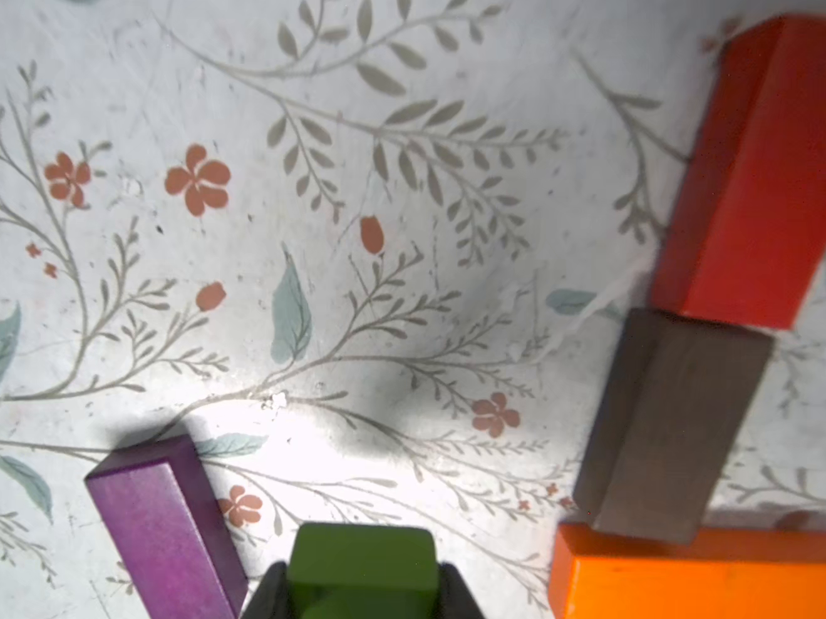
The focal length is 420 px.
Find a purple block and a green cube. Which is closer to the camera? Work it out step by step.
Purple block: at (149, 485), depth ≈ 12.4 cm
Green cube: at (362, 577), depth ≈ 8.0 cm
Comparison: 8.0 < 12.4
Answer: green cube
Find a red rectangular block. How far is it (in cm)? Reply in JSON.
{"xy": [813, 76], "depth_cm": 9.0}
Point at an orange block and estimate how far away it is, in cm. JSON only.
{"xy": [746, 584], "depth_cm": 12.7}
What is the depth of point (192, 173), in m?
0.11
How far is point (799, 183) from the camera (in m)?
0.10
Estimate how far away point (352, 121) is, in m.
0.11
